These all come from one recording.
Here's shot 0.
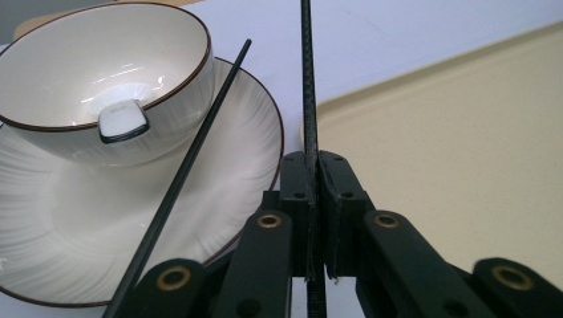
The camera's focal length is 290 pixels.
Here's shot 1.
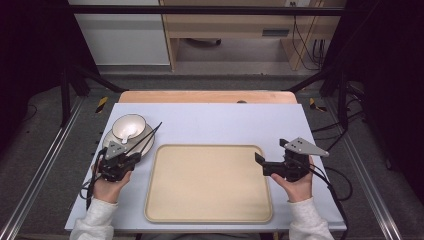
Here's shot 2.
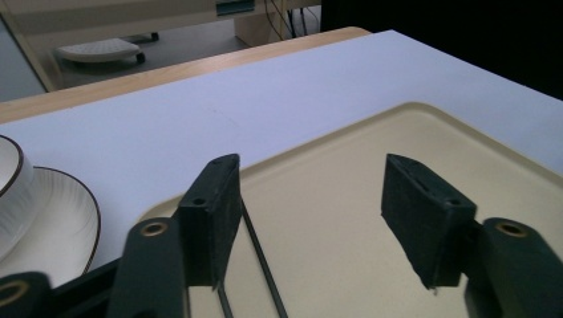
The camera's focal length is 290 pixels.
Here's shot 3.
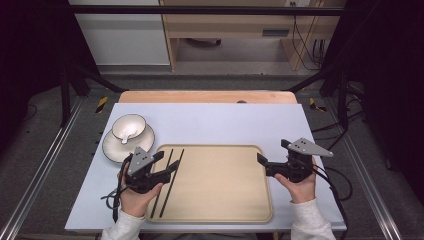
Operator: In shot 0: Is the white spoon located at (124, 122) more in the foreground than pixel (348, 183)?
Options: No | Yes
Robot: No
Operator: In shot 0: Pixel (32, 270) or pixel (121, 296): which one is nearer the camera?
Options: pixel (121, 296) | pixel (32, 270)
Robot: pixel (121, 296)
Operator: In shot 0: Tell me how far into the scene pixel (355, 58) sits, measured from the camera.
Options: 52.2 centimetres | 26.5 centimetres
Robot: 26.5 centimetres
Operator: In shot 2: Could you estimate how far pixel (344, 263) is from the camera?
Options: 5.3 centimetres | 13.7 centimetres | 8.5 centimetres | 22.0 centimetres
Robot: 22.0 centimetres
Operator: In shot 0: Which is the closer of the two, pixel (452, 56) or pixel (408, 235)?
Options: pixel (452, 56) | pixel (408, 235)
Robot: pixel (408, 235)
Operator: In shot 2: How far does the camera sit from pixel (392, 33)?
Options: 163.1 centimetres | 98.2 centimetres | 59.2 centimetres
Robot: 59.2 centimetres
